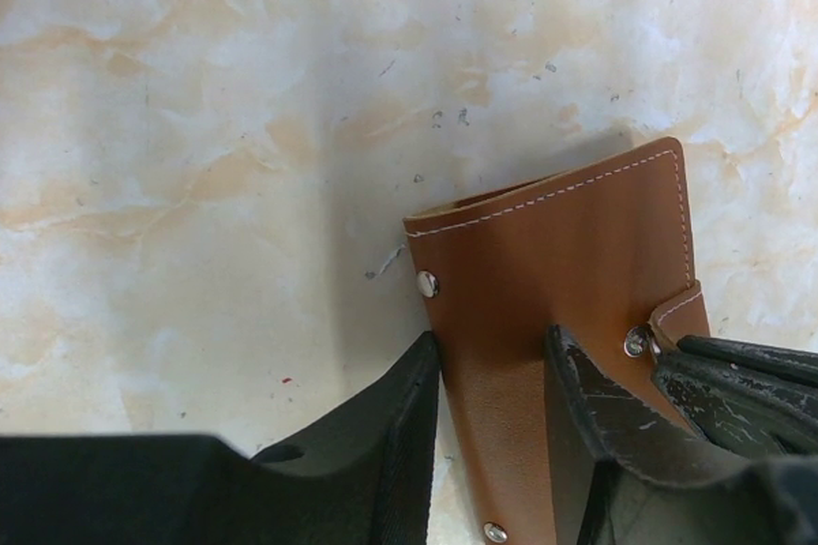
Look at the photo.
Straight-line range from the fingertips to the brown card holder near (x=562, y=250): 3 cm.
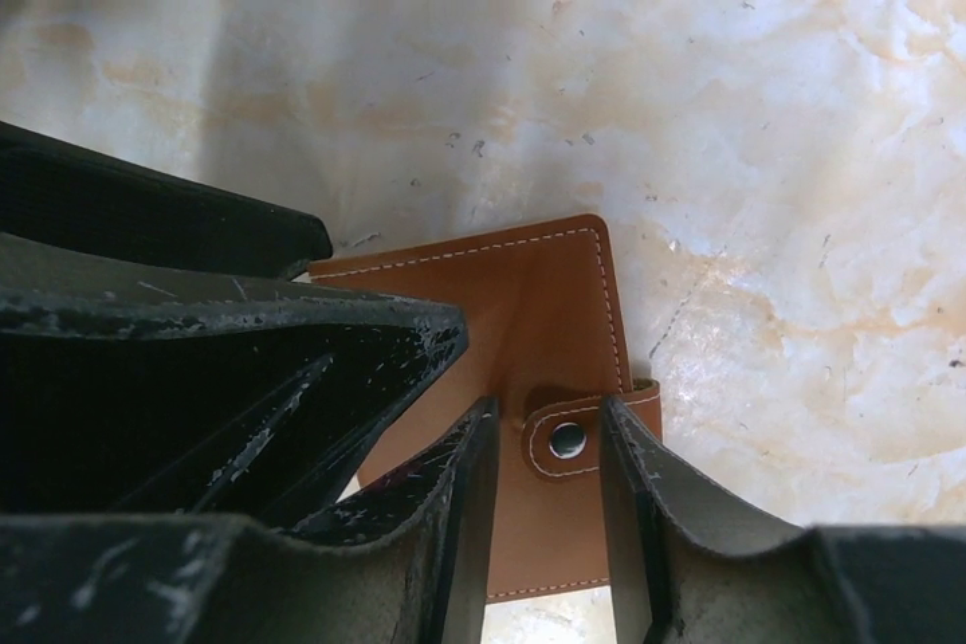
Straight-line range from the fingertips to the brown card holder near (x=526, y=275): 3 cm.
